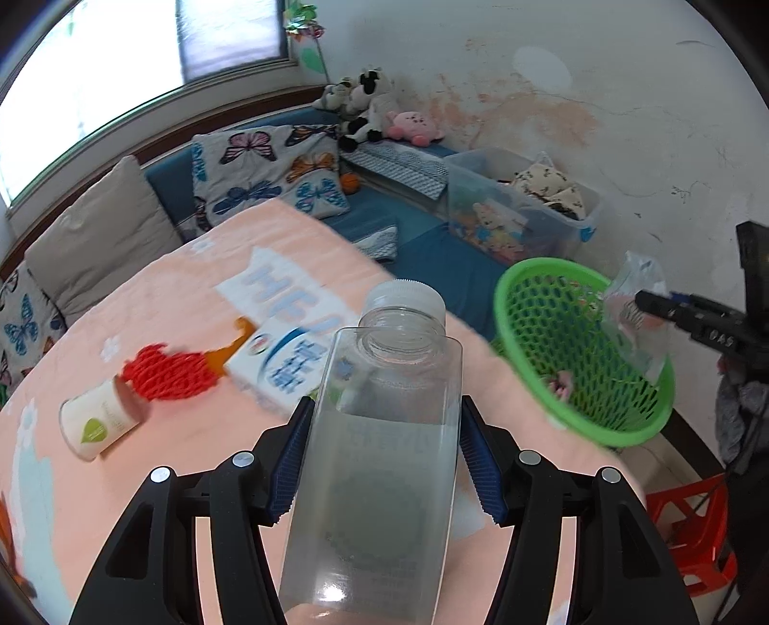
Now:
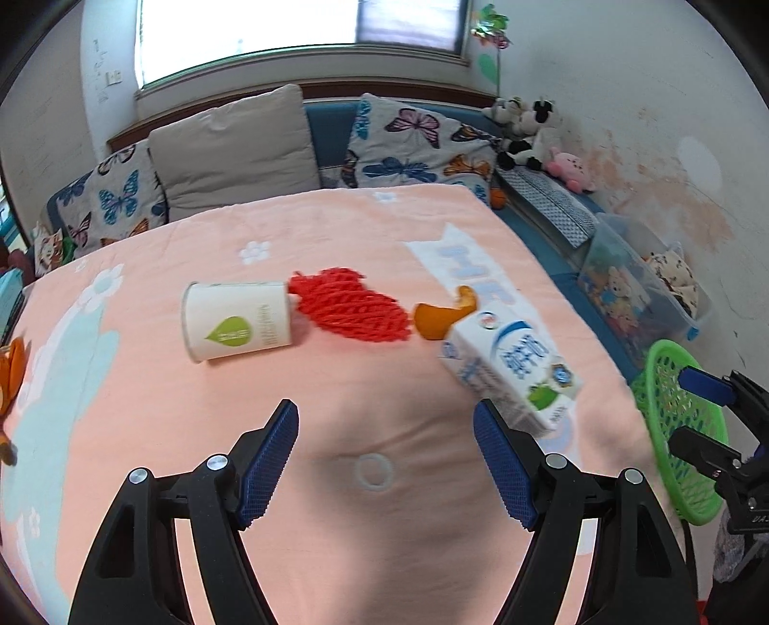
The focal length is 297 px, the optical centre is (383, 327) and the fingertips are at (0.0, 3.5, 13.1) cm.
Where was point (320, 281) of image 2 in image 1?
[133, 366]
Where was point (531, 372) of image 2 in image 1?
[304, 380]
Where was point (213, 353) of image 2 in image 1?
[95, 450]
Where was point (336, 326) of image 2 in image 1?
[157, 396]
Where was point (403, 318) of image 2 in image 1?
[207, 366]
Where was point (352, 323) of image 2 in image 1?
[166, 390]
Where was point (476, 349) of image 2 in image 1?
[246, 379]
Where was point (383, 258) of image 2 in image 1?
[197, 312]
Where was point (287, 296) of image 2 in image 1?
[120, 386]
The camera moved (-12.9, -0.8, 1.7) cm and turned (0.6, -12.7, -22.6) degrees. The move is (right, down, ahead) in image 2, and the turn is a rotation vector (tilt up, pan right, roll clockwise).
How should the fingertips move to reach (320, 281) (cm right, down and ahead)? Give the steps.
Same point in image 1: (133, 366)
Lens distortion: too large to triangulate
Depth by eye ≈ 23.0 cm
Right of the camera = (x − centre x) × depth ÷ focal length = (320 − 383) × 23.0 ÷ 297 = -4.9 cm
Down from the camera = (y − centre y) × depth ÷ focal length = (281 − 327) × 23.0 ÷ 297 = -3.6 cm
From the fingertips = (right, down, depth) − fingertips = (-4.9, -3.6, 23.0) − (0.0, 3.5, 13.1) = (-4.9, -7.1, 9.9) cm
Would the fingertips close on that exact spot? no
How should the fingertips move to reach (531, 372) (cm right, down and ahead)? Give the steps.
Same point in image 1: (304, 380)
Lens distortion: too large to triangulate
Depth by eye ≈ 19.4 cm
Right of the camera ≈ 10.7 cm
Down from the camera ≈ 3.3 cm
From the fingertips = (right, down, depth) − fingertips = (10.7, 3.3, 19.4) − (0.0, 3.5, 13.1) = (10.7, -0.2, 6.3) cm
Would the fingertips close on that exact spot? no
